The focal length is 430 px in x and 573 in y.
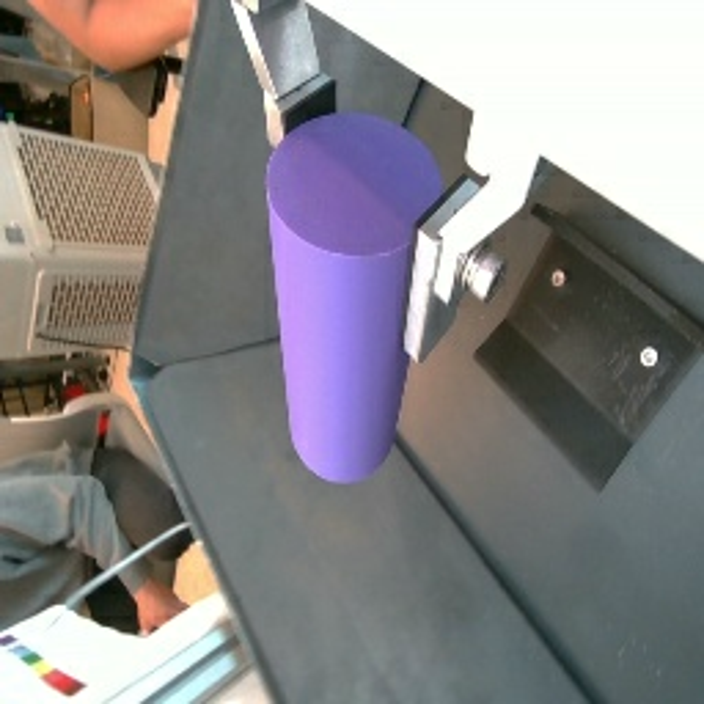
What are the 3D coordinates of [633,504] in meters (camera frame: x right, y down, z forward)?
(0.221, 0.087, 0.324)

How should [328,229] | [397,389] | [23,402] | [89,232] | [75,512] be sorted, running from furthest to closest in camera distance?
[23,402] > [89,232] > [75,512] > [397,389] > [328,229]

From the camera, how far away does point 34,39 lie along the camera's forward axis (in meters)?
2.445

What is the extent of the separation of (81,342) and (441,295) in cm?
153.2

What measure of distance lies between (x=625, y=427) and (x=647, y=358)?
42 millimetres

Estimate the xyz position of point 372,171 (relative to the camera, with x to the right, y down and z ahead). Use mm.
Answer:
(8, -36, 115)

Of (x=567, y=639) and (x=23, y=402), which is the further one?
(x=23, y=402)

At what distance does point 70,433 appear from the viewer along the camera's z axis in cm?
137.7

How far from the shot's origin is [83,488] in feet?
3.750

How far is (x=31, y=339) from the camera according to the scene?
4.196 ft

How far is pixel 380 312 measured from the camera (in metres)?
0.115

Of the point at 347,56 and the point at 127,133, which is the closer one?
the point at 347,56

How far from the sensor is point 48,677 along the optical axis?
414mm

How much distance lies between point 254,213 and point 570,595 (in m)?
0.408

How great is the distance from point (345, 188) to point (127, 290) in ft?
4.779

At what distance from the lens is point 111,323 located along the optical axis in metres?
1.416

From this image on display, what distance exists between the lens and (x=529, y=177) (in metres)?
0.083

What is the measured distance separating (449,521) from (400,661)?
10.5 cm

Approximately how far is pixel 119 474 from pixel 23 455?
31.1 cm

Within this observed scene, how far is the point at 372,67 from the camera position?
0.404 meters

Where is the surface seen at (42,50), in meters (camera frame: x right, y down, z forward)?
(-1.710, -1.283, 2.413)

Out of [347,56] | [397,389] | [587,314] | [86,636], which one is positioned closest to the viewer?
[397,389]
